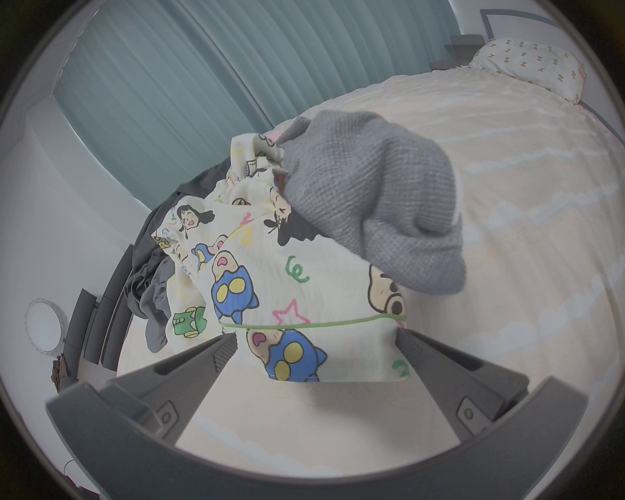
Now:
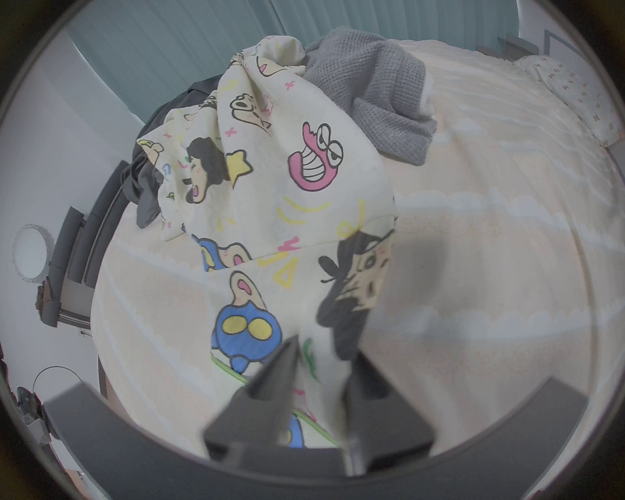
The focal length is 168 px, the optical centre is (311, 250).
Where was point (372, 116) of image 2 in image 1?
[393, 249]
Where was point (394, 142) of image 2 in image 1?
[425, 276]
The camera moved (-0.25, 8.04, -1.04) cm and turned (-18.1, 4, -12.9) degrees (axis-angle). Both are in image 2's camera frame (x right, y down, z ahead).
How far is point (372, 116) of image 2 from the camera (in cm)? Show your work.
In image 1: (393, 249)
Lens distortion: too large to triangulate
Depth by eye: about 10.1 cm
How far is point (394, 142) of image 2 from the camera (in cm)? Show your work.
In image 1: (425, 276)
Lens distortion: too large to triangulate
Depth by eye: about 10.3 cm
